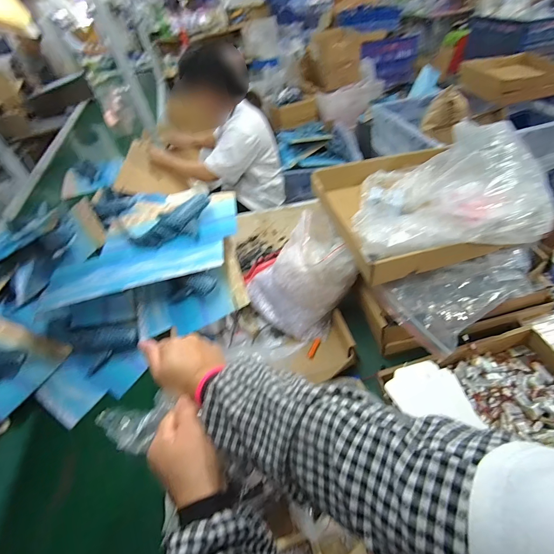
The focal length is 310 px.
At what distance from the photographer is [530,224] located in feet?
1.622

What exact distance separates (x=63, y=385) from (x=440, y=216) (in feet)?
2.907

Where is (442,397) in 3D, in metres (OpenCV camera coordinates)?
(0.262, 0.191, 0.467)

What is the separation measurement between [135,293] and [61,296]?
155mm

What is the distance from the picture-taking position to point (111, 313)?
2.762 ft

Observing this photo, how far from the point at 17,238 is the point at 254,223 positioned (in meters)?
0.728

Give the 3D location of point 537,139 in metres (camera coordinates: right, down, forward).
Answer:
(1.065, -0.562, 1.177)

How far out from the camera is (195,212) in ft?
2.673

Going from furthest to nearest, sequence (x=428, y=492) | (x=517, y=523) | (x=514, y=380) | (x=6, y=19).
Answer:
(x=514, y=380) → (x=6, y=19) → (x=428, y=492) → (x=517, y=523)

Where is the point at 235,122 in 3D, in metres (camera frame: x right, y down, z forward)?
(-0.163, -0.635, 1.308)

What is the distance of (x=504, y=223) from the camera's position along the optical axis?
486 mm

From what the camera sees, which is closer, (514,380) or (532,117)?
(514,380)

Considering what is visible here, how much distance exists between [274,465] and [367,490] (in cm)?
8.5

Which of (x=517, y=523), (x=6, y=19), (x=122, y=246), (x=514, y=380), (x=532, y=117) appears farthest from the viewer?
(x=532, y=117)

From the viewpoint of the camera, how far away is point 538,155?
1.240 metres

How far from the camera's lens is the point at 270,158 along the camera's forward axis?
56.13 inches

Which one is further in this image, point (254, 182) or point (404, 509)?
point (254, 182)

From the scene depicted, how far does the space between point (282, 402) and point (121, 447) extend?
16.8cm

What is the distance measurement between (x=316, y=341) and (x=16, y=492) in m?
0.623

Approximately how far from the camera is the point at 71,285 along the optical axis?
2.628ft

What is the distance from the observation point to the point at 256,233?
3.727 feet

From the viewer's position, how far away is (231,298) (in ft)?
2.418

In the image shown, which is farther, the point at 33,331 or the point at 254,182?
the point at 254,182
